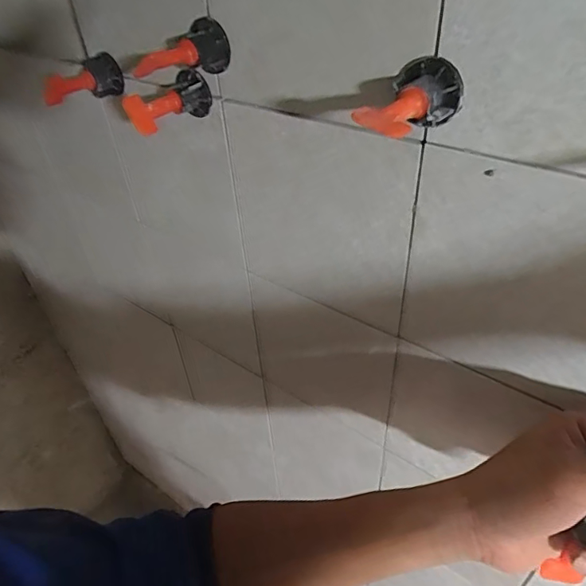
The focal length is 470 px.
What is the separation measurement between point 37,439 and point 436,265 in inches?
40.87

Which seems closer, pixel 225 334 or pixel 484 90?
pixel 484 90

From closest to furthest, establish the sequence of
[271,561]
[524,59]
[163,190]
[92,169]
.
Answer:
[524,59] → [271,561] → [163,190] → [92,169]

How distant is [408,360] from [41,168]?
491 millimetres

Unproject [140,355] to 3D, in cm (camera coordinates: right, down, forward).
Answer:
(-23.9, 9.8, 73.9)

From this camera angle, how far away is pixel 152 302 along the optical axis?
1.922ft

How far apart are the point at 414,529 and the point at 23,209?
2.226ft

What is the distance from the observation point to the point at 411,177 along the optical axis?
0.264 metres

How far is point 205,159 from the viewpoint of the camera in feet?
1.212

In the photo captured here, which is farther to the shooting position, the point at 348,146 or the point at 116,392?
the point at 116,392

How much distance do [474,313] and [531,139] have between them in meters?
0.115

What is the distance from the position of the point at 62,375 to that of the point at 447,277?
0.964 meters

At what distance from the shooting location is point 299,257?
0.374m

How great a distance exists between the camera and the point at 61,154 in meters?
0.520

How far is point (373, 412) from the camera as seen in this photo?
1.398 ft

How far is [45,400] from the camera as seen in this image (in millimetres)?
1022

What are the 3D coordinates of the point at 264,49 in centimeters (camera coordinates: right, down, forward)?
(-1.6, -13.8, 26.8)

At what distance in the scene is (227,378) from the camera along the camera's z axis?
0.576 metres

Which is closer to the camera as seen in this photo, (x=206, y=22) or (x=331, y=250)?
(x=206, y=22)

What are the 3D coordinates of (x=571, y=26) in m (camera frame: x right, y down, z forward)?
(0.110, -0.105, 0.186)

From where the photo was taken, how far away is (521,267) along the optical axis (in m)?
0.259

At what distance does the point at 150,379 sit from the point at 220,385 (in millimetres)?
218

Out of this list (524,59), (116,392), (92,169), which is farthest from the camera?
(116,392)
